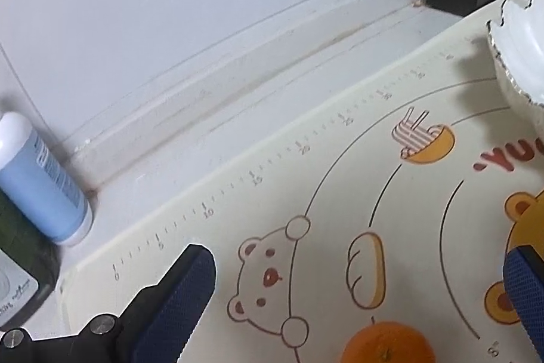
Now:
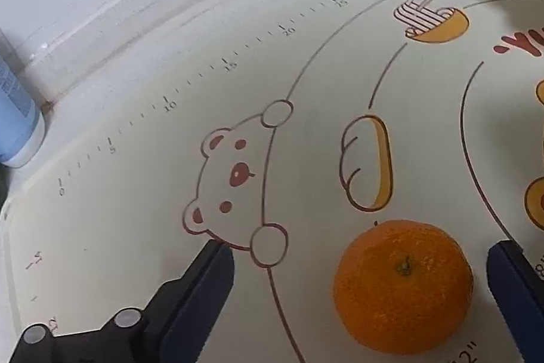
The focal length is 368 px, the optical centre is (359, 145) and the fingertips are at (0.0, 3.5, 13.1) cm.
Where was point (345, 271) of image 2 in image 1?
[348, 355]
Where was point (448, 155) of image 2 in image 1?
[428, 265]
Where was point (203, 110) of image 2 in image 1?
[237, 220]
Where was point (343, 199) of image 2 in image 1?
[349, 300]
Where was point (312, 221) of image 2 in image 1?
[326, 316]
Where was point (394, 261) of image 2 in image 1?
[379, 351]
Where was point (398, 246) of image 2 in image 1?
[382, 342]
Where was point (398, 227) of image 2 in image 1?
[384, 328]
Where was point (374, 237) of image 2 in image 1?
[367, 334]
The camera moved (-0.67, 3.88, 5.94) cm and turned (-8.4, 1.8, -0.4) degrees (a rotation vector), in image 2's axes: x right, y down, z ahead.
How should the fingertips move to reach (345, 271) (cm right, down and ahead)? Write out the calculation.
Match in image 1: (348, 355)
Lens distortion: too large to triangulate
Estimated depth: about 11.2 cm
Right of the camera: about -0.5 cm
Down from the camera: about 4.0 cm
From the fingertips = (right, down, depth) - fingertips = (-0.5, 4.0, 11.2) - (0.0, 3.5, 13.1) = (-0.5, 0.5, -1.9) cm
Is that point where the fingertips would close? yes
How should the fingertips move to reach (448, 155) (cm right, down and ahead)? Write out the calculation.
Match in image 1: (428, 265)
Lens distortion: too large to triangulate
Estimated depth: about 17.5 cm
Right of the camera = (x - centre x) * depth / focal length = (448 - 359) * 17.5 / 368 = 4.2 cm
Down from the camera = (y - centre y) * depth / focal length = (155 - 145) * 17.5 / 368 = 0.5 cm
From the fingertips = (right, down, depth) - fingertips = (4.2, 0.5, 17.5) - (0.0, 3.5, 13.1) = (4.2, -3.0, 4.4) cm
Is that point where the fingertips would close? no
